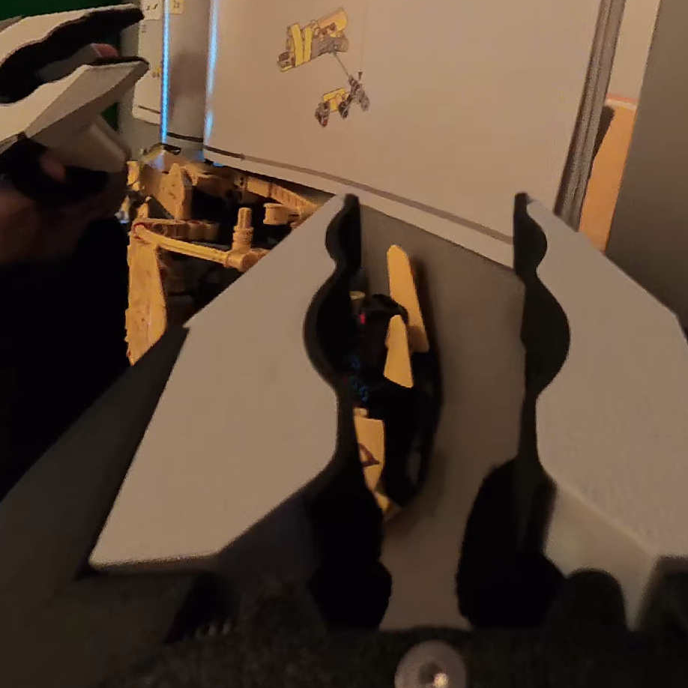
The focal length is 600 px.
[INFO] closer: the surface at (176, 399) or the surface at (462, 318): the surface at (176, 399)
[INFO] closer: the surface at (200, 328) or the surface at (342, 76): the surface at (200, 328)
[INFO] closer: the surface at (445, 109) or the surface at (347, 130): the surface at (445, 109)
